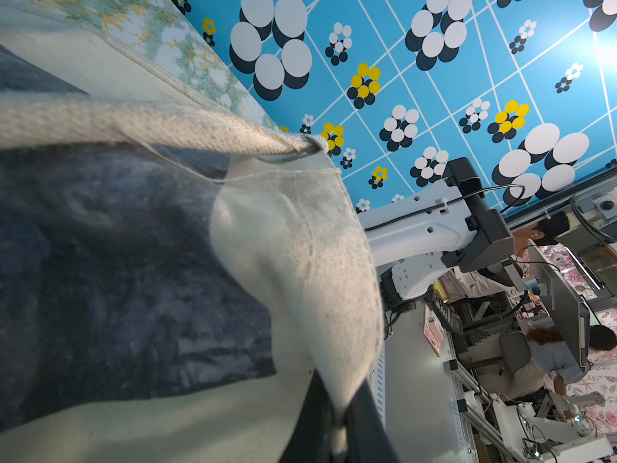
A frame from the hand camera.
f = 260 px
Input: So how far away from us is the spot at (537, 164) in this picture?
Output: 63.1 cm
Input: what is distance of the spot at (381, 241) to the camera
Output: 25.0 cm
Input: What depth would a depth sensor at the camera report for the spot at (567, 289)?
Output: 61.5 cm
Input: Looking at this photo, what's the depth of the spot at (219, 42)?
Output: 64.1 cm
